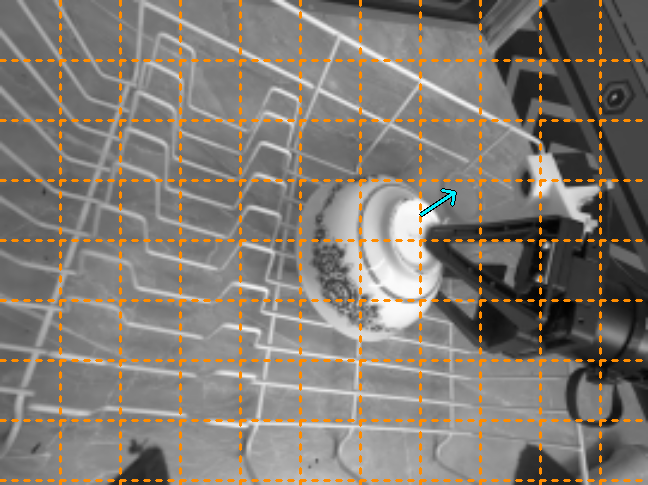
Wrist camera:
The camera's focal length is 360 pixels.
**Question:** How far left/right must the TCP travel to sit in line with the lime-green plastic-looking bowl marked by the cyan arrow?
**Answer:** Looks like 11.1 centimeters right.

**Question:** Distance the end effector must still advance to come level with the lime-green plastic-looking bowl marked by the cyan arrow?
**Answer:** Still 27.7 centimeters.

